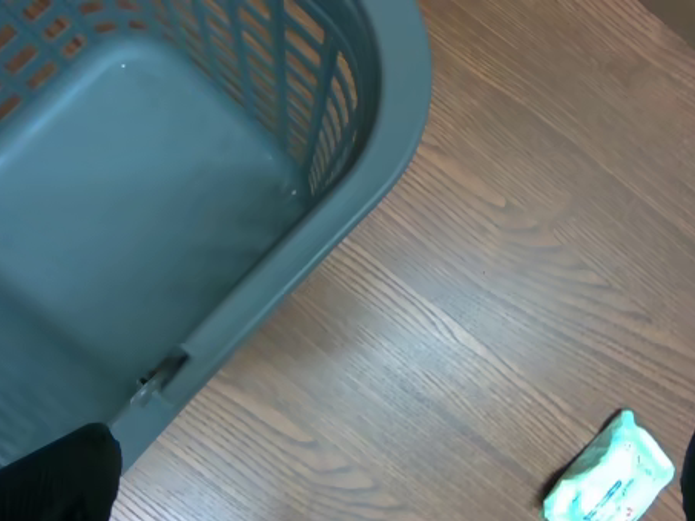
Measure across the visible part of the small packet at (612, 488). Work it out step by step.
Physical size ≈ 7.4 cm
Edges: (578, 458), (642, 513)
Apparent size = √((642 - 578)² + (513 - 458)²) = 84 px
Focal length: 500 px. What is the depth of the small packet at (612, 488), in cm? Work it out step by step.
Distance = focal length · physical size / apparent size = 500 · 7.4 / 84 = 44.0 cm
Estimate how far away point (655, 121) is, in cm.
50.1
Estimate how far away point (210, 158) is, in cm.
44.5
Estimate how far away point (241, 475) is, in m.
0.44
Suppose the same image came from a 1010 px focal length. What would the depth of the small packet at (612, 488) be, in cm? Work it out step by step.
Distance = focal length · physical size / apparent size = 1010 · 7.4 / 84 = 89.0 cm
